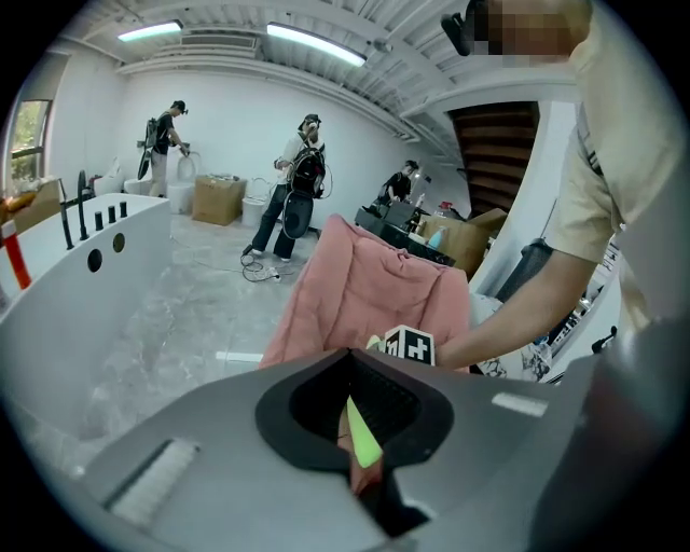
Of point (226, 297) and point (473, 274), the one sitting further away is point (473, 274).
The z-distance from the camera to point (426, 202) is 11.9 ft.
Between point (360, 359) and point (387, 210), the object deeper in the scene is point (387, 210).
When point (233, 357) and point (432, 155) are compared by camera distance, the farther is point (432, 155).
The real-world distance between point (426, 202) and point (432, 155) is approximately 3.7 ft.
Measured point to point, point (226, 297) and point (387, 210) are 7.1 ft apart.
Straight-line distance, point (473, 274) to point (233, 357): 6.6 ft.
